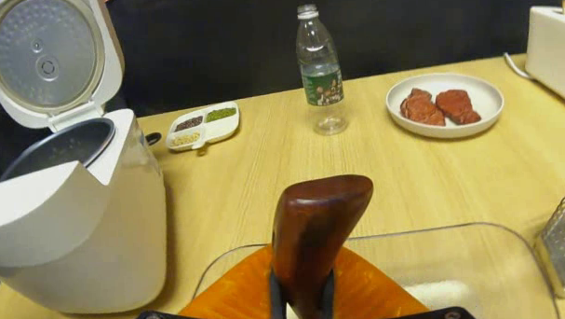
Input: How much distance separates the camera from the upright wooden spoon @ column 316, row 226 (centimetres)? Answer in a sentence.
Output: From the viewpoint of this photo, the upright wooden spoon @ column 316, row 226 is 8.6 centimetres away.
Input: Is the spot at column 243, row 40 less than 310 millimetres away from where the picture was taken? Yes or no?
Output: No
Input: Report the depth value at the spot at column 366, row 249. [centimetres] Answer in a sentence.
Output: Looking through the camera, the spot at column 366, row 249 is about 29.5 centimetres away.
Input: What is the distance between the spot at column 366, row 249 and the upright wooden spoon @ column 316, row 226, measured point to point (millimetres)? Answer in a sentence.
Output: The vector from the spot at column 366, row 249 to the upright wooden spoon @ column 316, row 226 has a length of 239 millimetres.
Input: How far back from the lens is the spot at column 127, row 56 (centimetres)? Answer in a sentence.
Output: Looking through the camera, the spot at column 127, row 56 is about 67.1 centimetres away.
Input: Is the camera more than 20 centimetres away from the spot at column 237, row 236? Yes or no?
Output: Yes
